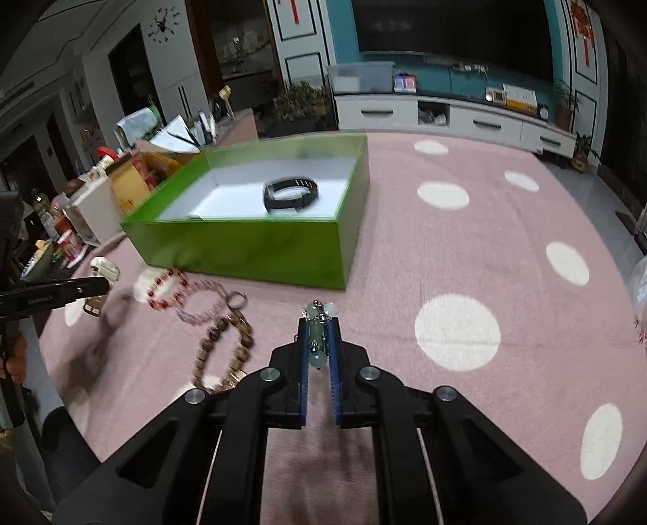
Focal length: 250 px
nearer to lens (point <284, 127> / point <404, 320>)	point <404, 320>
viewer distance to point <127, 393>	15.7 cm
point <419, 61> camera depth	136.6 cm
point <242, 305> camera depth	21.8 cm
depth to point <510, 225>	23.8 cm
